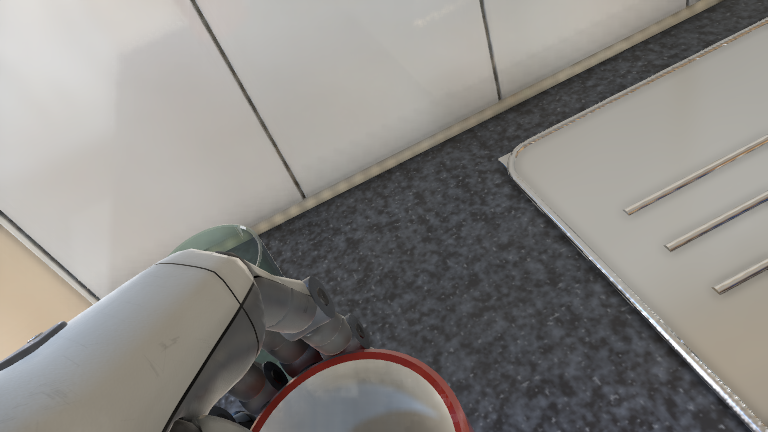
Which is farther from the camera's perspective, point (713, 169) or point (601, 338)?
point (713, 169)

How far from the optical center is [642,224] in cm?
37.8

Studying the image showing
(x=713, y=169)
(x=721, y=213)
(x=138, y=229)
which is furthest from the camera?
(x=138, y=229)

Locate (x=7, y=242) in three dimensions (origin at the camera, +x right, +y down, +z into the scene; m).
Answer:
(-0.293, 0.021, 0.434)

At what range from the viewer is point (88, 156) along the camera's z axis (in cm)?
40.9

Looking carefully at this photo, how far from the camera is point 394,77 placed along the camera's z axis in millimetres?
459

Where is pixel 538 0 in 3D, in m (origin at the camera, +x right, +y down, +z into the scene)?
(0.128, -0.179, 0.464)

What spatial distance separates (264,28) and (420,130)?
16.6cm

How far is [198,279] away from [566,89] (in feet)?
1.499

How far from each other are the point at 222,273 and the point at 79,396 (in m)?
0.050

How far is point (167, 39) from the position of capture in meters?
0.380

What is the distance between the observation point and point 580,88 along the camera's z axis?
0.502m

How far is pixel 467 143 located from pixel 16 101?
34.3 centimetres

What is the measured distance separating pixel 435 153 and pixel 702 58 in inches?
9.42

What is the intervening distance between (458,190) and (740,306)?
213 millimetres

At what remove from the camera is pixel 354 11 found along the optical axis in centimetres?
41.5

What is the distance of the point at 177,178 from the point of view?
444mm

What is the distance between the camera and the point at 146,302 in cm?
10.7

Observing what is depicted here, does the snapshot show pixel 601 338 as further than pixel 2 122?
No

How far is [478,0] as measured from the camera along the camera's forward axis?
1.458 feet

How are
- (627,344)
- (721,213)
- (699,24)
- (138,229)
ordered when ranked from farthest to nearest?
(699,24) > (138,229) > (721,213) > (627,344)

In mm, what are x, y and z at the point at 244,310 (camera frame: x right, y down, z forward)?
(-31, 21, 124)

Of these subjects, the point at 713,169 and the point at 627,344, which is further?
the point at 713,169
